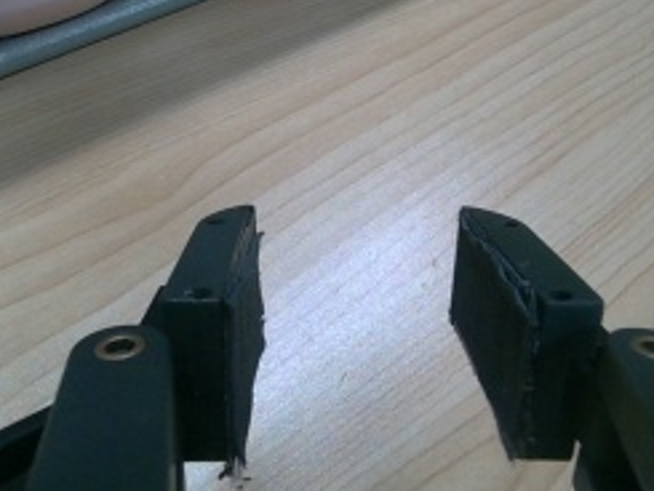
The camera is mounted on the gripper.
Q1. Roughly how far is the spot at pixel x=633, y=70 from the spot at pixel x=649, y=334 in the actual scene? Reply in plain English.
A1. roughly 21.9 centimetres

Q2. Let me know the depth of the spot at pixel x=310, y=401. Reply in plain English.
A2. I'd say 15.5 centimetres.

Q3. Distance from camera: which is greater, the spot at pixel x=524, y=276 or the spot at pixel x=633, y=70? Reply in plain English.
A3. The spot at pixel x=633, y=70, it's more distant.

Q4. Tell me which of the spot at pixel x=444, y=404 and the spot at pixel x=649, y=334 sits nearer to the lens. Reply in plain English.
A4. It looks like the spot at pixel x=649, y=334 is nearer.

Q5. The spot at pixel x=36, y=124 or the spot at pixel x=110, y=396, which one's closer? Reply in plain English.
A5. Closer: the spot at pixel x=110, y=396

